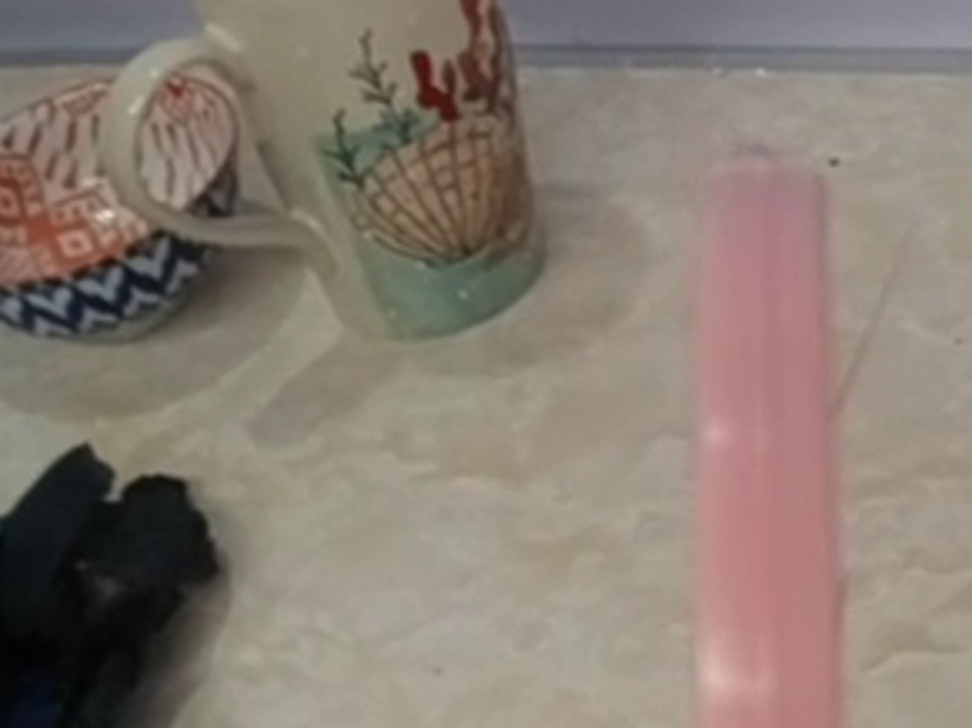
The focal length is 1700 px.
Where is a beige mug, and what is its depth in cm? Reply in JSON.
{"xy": [362, 71], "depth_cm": 47.4}
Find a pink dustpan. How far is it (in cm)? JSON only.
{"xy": [769, 505], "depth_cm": 11.8}
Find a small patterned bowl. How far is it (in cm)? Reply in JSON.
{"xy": [21, 225], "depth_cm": 58.4}
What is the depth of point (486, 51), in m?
0.502
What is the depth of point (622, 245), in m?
0.573
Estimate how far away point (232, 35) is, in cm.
47.0
